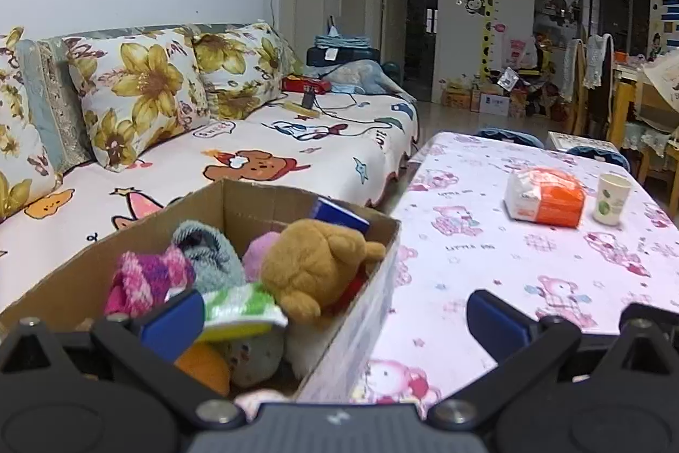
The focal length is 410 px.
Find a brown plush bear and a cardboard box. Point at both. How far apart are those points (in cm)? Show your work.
Brown plush bear: pixel (318, 267), depth ≈ 24.4 cm
Cardboard box: pixel (355, 316), depth ≈ 23.0 cm
Gap across the image ≈ 3.5 cm
Depth gap = 24.4 - 23.0 = 1.4 cm
Straight-line distance = √(gap across the image² + depth gap²) = √(3.5² + 1.4²) = 3.8 cm
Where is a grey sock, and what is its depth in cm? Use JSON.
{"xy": [206, 253], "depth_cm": 33.5}
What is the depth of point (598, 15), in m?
3.407
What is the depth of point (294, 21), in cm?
267.8
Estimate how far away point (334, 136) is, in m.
1.238
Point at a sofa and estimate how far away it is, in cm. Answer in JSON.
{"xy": [231, 153], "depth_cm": 103.7}
